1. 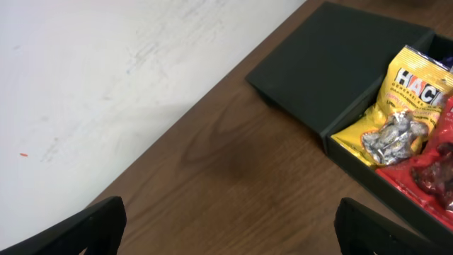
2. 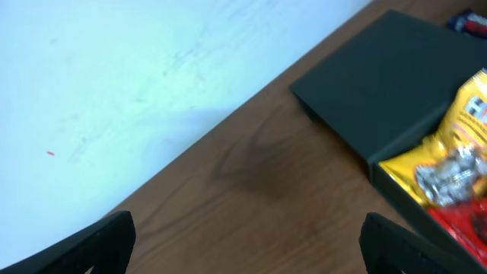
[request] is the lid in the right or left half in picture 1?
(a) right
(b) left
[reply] a
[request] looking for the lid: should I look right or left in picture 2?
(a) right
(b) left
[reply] a
